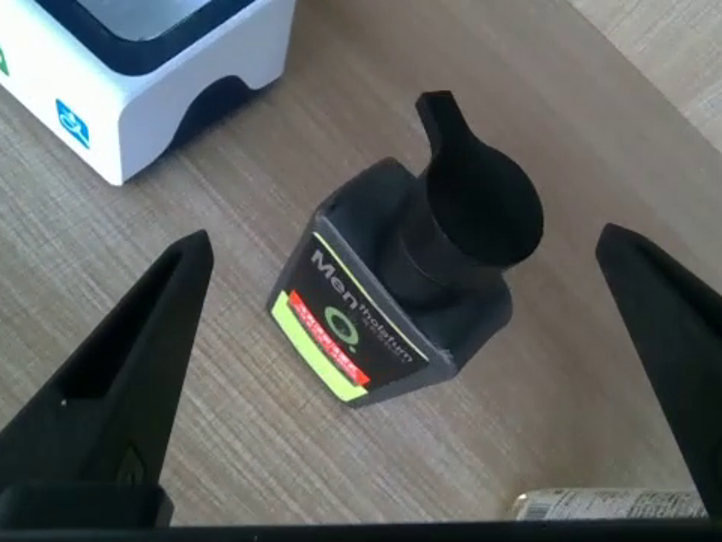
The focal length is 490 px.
Q1. From where the camera stands, is the scanner located at 125,68 or the point at 674,368 closer?
A1. The nearer one is the point at 674,368.

Q2. Would the point at 300,213 be farther from the viewpoint than the point at 54,455? True or false?
A2. true

Q3. Distance from the point at 89,187 to the scanner located at 125,68?
A3. I get 0.059 metres.

Q4. distance from camera to the point at 664,60?
A4. 0.356 metres from the camera.

Q5. How far back from the lens is the point at 301,471?
A5. About 0.196 metres from the camera.

Q6. i need the depth for the point at 200,410
A6. The point at 200,410 sits about 0.193 metres away.

Q7. Would the point at 89,187 be more than 0.14 metres from the camera in this shot? True or false?
A7. true

